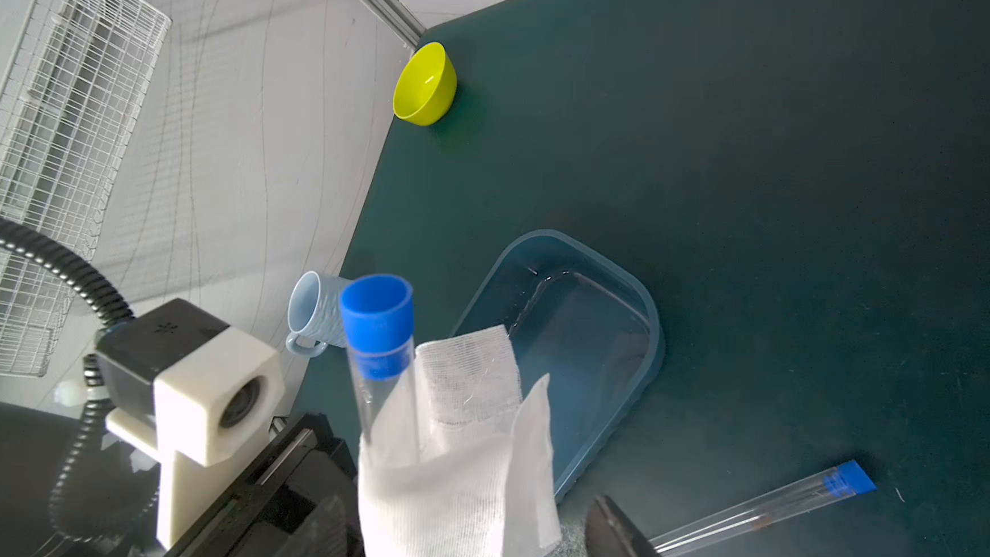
Input: In terms of the image's left and right, which way does the blue tray located at column 576, row 311 go to reach the blue cap located at column 848, row 481?
Output: right
Input: Relative to the photo, should the blue cap located at column 848, row 481 be pushed down or up so it arrives at the blue tray located at column 576, row 311?
Output: up
Input: The blue cap located at column 848, row 481 stays put while the blue tray located at column 576, row 311 is moved to it. Is that move closer to the camera or farther from the camera?
Output: closer
